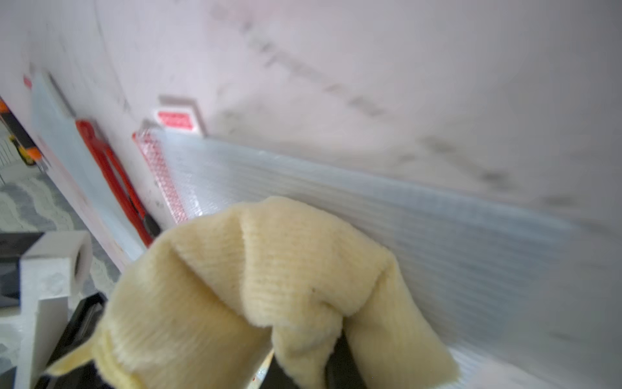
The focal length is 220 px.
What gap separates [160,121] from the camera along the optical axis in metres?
0.11

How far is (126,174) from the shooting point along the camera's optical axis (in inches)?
6.91

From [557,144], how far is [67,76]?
0.25m

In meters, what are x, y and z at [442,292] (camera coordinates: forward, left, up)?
(0.069, -0.043, -0.030)

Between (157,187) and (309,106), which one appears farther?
(157,187)

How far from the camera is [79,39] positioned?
11.8 centimetres

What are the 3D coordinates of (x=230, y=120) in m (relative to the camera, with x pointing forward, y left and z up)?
(0.083, 0.030, 0.025)

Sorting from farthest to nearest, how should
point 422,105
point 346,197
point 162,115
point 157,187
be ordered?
point 157,187
point 162,115
point 346,197
point 422,105

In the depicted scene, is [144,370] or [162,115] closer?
[144,370]

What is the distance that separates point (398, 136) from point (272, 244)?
0.146 feet

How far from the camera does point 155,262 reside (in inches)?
2.58

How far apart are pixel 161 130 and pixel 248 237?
0.285 feet

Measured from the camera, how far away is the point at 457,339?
0.07 meters

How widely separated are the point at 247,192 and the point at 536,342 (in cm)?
10.6

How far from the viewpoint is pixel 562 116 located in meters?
0.04

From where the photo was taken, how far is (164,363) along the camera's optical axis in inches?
2.42

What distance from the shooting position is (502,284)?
58mm

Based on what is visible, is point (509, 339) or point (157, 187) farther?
point (157, 187)

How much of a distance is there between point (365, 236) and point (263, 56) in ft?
0.20

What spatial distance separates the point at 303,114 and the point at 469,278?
66 mm

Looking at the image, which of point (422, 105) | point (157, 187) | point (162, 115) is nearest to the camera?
point (422, 105)

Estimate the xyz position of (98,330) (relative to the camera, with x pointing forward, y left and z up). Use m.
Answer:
(0.064, 0.062, -0.038)

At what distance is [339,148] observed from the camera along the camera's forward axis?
65 mm
